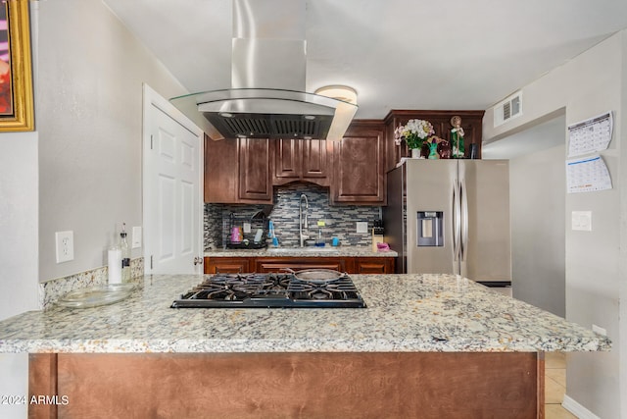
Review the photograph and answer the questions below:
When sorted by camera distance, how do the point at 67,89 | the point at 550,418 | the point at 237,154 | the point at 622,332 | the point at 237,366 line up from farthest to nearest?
the point at 237,154
the point at 550,418
the point at 622,332
the point at 67,89
the point at 237,366

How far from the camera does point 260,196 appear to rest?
3354mm

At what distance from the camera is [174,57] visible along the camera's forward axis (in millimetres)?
2105

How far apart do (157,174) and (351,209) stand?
7.10 feet

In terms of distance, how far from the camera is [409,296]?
53.9 inches

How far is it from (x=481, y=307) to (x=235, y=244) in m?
2.59

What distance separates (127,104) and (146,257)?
0.90 metres

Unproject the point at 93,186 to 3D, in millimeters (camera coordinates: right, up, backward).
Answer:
(-1017, 104, -1490)

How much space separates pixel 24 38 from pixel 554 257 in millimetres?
4864

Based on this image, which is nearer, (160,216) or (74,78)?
(74,78)

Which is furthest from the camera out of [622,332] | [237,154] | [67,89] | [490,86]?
[237,154]

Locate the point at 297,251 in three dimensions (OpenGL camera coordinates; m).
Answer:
(-0.16, -0.41, -3.13)

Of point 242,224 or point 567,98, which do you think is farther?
point 242,224

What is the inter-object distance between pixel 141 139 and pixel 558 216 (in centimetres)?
433

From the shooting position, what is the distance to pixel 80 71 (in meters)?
1.41

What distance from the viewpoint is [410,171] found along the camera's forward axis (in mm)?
2834

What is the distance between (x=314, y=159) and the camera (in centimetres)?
339

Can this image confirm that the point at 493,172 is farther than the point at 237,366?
Yes

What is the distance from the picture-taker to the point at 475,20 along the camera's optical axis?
5.63 ft

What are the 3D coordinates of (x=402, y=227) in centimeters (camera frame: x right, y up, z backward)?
(80, -16, -290)

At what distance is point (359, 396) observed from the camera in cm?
101

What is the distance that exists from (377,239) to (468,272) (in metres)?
0.95

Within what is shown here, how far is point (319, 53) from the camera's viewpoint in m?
2.04
